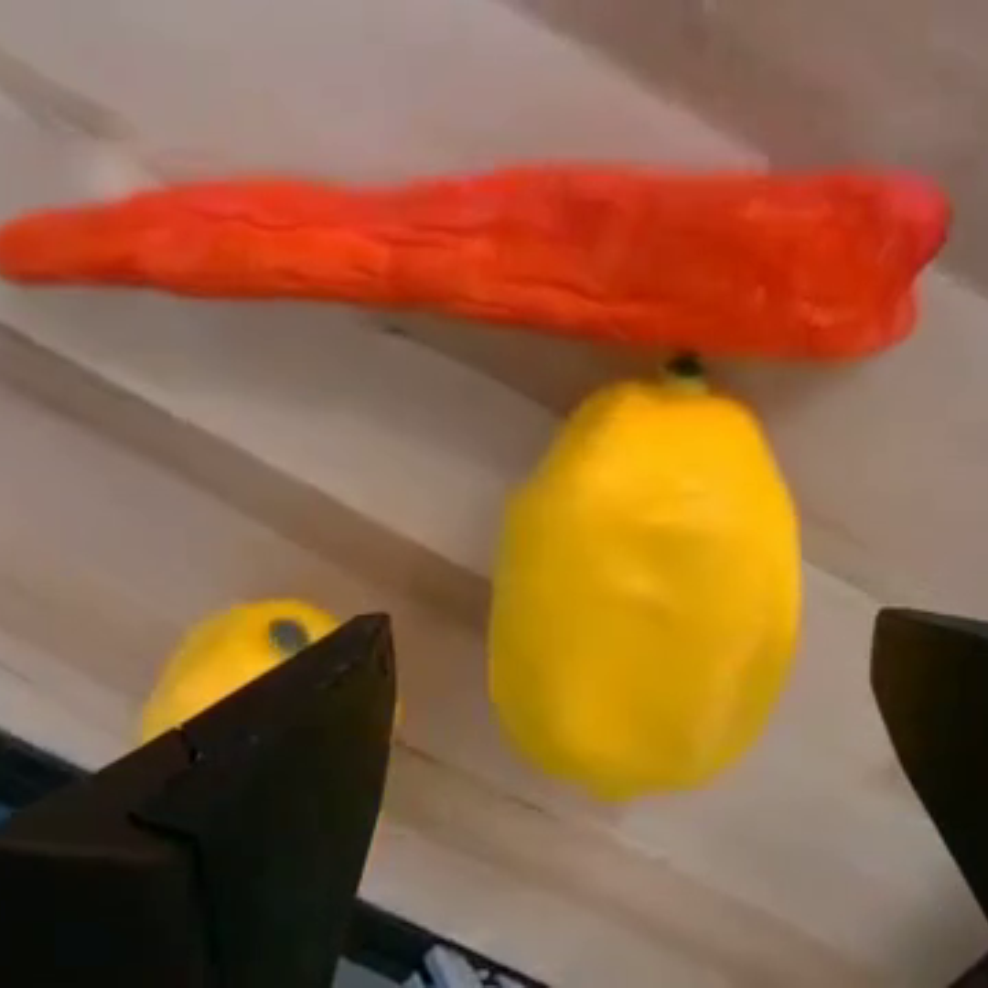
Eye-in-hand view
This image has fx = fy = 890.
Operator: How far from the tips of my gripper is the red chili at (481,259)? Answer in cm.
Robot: Approx. 5.8 cm.
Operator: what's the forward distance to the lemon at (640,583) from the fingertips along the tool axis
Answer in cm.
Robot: Approx. 1.6 cm.
